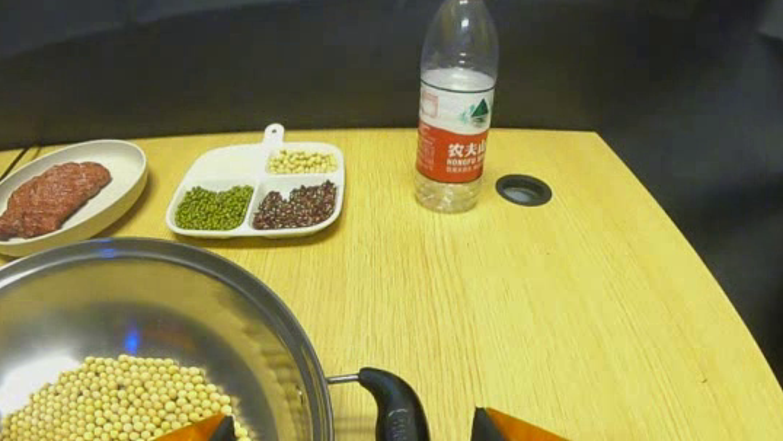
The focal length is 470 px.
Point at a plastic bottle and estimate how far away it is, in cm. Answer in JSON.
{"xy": [459, 61], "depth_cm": 32.6}
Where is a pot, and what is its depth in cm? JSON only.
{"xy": [104, 297], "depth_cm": 27.4}
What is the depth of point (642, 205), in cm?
40.3
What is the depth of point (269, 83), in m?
0.512
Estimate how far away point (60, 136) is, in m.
0.558
